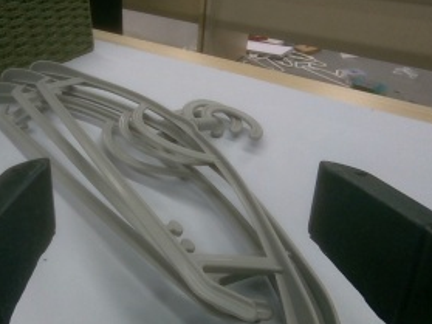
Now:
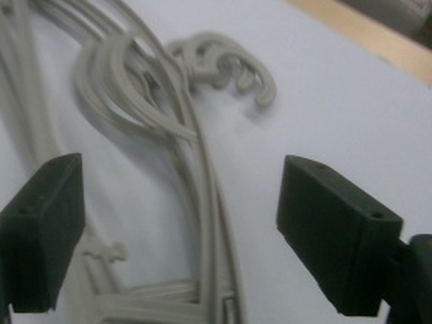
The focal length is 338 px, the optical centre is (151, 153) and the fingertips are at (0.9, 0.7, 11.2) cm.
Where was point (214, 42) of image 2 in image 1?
[204, 104]
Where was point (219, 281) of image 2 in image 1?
[279, 244]
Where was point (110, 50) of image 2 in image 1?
[130, 118]
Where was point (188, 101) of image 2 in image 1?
[202, 138]
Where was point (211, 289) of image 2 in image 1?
[273, 249]
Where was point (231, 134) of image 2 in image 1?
[239, 163]
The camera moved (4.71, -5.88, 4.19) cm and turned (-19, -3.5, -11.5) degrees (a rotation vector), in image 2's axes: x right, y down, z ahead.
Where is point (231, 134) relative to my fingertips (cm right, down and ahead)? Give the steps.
Same point in image 1: (239, 163)
Lens distortion: small
Without the rotation = (239, 163) rotated by (19, 3.5, 11.5) degrees = (273, 69)
Shift in y = 69 - 134 = -65 px
Pixels from centre = 69 - 153 = -84 px
Depth = (focal length * move down - pixels from centre * move ahead) / shift = (338 * (-5.88) - (-84) * 4.19) / (-65) = (-1987.44 - (-351.96)) / (-65) = -1635.48 / (-65) = 25.2 cm
Right of the camera = (x - centre x) * depth / focal length = (231 - 151) * 25.2 / 338 = 6.0 cm
Down from the camera = (y - centre y) * depth / focal length = (134 - 153) * 25.2 / 338 = -1.4 cm
From the fingertips = (right, down, depth) - fingertips = (6.0, -1.4, 25.2) - (0.9, 0.7, 11.2) = (5.1, -2.1, 14.0) cm
Between the fingers? no
